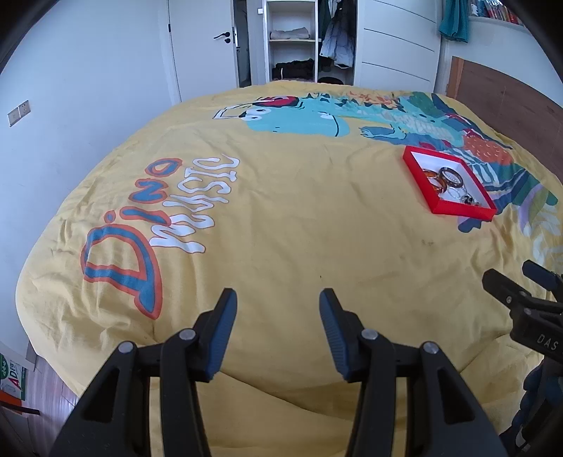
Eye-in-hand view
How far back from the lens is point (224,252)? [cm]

~28.2 cm

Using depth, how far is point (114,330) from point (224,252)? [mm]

~179 mm

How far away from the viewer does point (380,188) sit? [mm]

~382 mm

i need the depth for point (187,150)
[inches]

~19.5 in

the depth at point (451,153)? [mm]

~510 mm

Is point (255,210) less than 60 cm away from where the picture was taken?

yes

